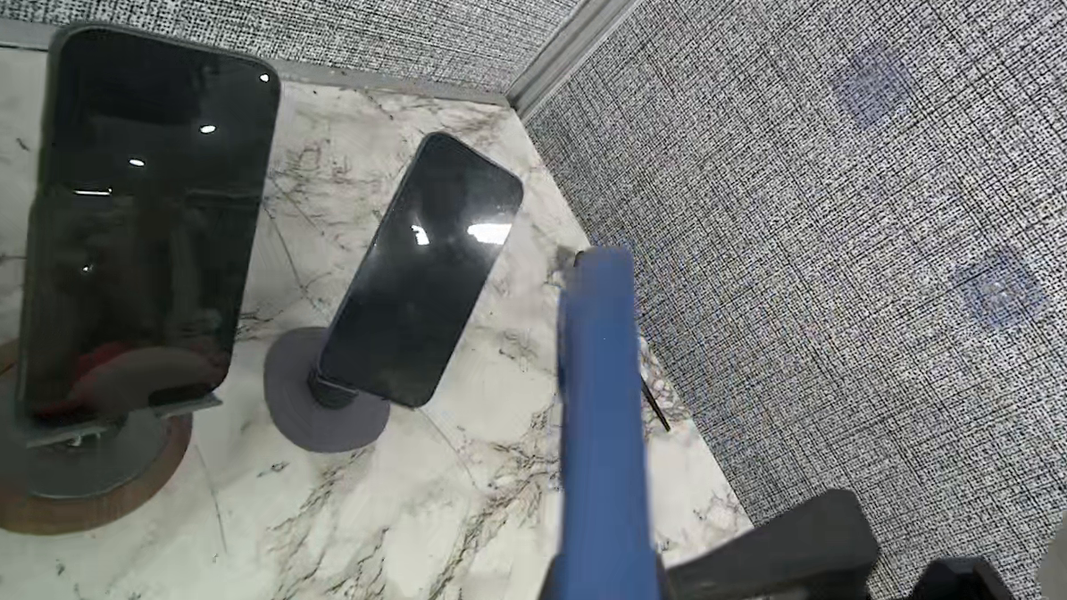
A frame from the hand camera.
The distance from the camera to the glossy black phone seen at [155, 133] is twenty-two centimetres.
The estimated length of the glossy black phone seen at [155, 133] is fifteen centimetres.
